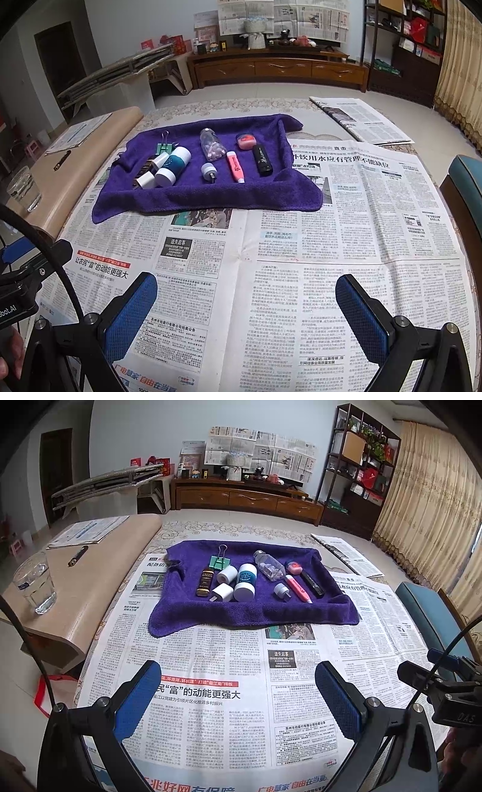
### Find the depth of the teal-and-white bottle at <175, 163>. Answer in centimeters. Leave out the unit.
34.6

### How far away from the viewer does the pink highlighter at <235, 167> sit, in centimeters? Leave out the unit.
34.9

### Distance of the pink eraser at <246, 141> from the lens, in centimeters? Leave out the unit.
38.8

